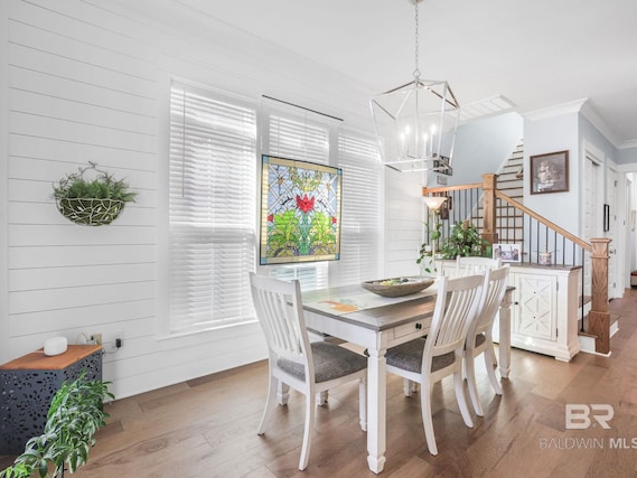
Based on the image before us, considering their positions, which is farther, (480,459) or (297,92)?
(297,92)

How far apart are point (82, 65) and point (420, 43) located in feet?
8.63

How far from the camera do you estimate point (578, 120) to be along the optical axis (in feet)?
14.6

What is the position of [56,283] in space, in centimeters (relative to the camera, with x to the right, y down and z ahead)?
(-171, 29, 227)

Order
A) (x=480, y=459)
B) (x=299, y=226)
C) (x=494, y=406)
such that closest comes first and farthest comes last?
(x=480, y=459) < (x=494, y=406) < (x=299, y=226)

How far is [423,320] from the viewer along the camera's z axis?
6.67ft

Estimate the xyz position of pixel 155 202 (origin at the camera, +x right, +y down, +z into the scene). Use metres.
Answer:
(-1.25, -0.28, 2.64)

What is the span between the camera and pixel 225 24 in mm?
2751

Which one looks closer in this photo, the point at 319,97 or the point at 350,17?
the point at 350,17

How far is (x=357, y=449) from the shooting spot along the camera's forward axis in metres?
1.96

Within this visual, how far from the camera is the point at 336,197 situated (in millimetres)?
3777

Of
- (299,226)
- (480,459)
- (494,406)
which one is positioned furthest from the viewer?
(299,226)

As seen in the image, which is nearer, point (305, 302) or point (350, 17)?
point (305, 302)

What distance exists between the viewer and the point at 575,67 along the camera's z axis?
3457mm

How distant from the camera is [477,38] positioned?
2.94 metres

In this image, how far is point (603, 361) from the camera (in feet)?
10.7

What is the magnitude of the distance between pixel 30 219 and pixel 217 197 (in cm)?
125

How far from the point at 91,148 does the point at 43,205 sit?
0.48m

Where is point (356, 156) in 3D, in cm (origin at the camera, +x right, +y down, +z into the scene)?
(45, -97, 407)

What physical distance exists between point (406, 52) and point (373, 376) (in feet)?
9.32

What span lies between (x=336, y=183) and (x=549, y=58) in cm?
233

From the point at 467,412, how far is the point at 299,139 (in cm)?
273

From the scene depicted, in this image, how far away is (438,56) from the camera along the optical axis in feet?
10.6
